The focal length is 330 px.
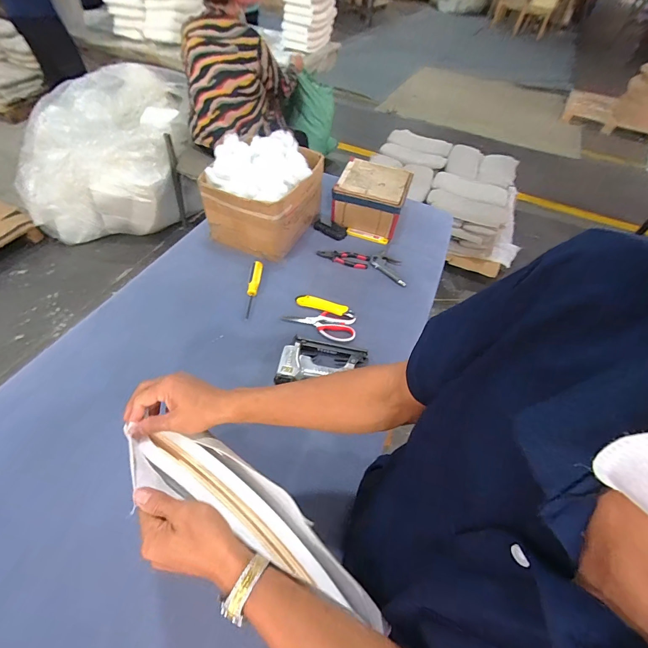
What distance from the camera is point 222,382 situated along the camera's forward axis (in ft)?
2.49

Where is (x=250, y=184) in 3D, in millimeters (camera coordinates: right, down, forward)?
(-195, -372, 888)

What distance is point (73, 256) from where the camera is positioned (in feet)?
6.25

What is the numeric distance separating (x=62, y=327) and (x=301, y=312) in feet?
4.95

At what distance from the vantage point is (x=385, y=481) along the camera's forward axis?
1.446 ft

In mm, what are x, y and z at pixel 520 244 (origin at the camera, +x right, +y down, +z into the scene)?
(1240, -502, 2089)

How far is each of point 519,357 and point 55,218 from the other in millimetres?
2449

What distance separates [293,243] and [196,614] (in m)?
0.86

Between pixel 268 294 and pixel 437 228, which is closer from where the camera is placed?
pixel 268 294

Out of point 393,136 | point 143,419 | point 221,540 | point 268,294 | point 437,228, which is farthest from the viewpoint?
point 393,136

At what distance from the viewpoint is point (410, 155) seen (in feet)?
7.54

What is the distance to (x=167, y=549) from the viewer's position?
1.066ft

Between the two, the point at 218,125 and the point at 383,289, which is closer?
the point at 383,289

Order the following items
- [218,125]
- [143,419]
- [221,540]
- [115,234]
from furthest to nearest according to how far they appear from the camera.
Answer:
1. [115,234]
2. [218,125]
3. [143,419]
4. [221,540]

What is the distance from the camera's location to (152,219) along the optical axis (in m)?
1.94

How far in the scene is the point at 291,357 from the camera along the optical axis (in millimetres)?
737

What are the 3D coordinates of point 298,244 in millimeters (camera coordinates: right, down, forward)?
(-80, -247, 1027)

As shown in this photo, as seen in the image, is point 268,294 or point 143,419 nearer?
point 143,419

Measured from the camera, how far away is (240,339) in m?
0.80

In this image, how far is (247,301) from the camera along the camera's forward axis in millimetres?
876

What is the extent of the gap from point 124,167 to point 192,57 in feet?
2.12

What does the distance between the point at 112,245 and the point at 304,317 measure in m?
1.75

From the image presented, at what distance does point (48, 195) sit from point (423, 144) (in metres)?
2.31
